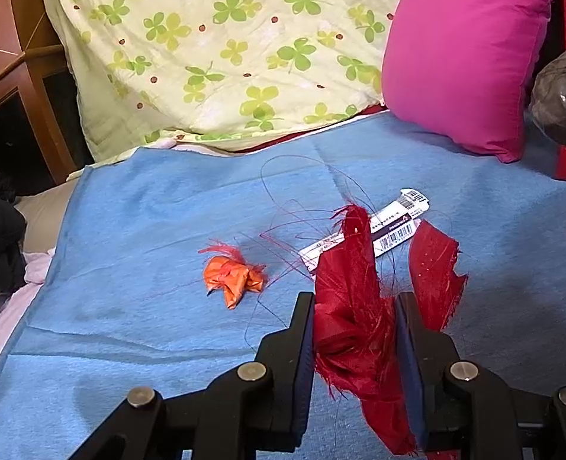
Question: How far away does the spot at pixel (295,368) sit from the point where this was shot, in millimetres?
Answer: 83 mm

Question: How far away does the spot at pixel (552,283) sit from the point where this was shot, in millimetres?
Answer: 223 mm

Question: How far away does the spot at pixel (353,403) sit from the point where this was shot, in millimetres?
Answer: 212 mm

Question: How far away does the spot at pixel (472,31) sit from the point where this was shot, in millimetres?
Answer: 361 mm

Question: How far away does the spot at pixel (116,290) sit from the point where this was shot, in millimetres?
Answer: 434 mm

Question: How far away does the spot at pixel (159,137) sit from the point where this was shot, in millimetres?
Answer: 959 mm

